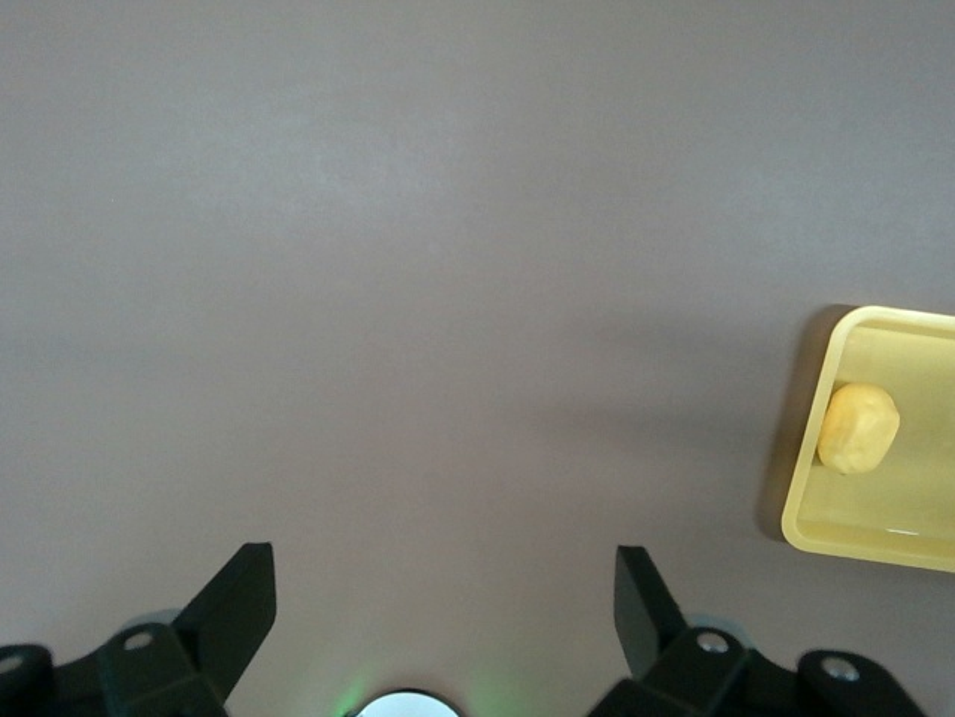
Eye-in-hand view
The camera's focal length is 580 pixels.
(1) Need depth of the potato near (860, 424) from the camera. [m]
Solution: 0.544 m.
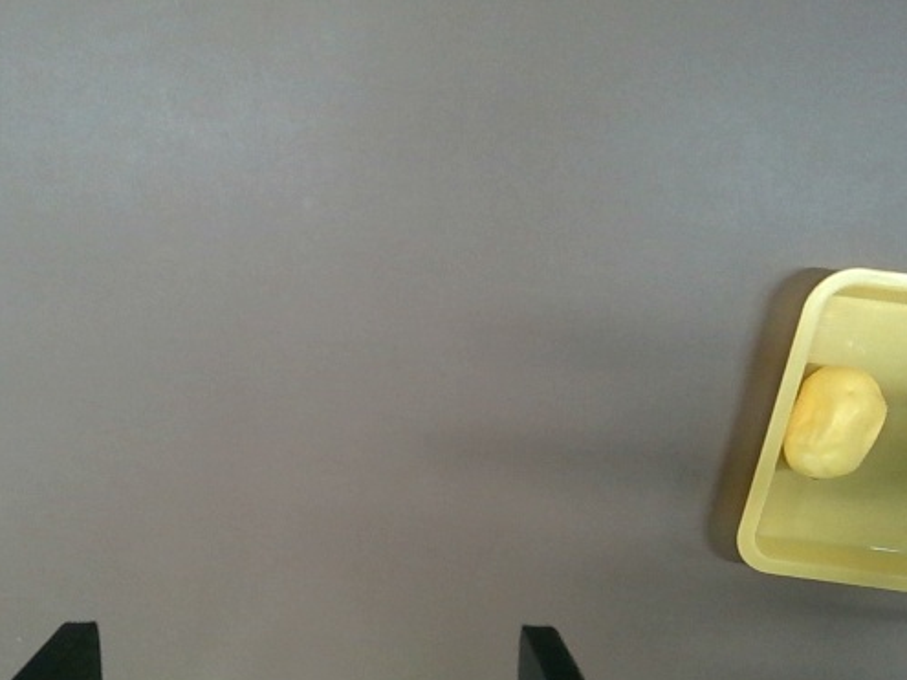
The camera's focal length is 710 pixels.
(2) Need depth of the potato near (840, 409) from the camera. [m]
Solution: 0.541 m.
